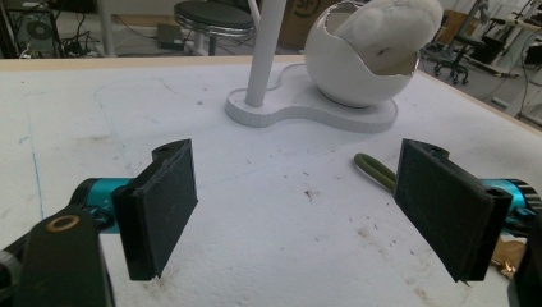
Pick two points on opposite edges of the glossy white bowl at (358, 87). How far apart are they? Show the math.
Physical size ≈ 12.1 cm
Opposite edges: (312, 29), (396, 92)
Size in the image = √((396 − 312)² + (92 − 29)²) = 105 px
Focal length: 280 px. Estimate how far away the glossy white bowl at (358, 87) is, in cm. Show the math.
Depth = focal length × physical size / size in the image = 280 × 12.1 / 105 = 32.3 cm
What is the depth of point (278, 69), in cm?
40.2
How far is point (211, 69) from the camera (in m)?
0.373
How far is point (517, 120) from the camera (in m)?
0.531
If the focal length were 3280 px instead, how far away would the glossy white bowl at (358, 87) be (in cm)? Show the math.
Depth = focal length × physical size / size in the image = 3280 × 12.1 / 105 = 378.0 cm
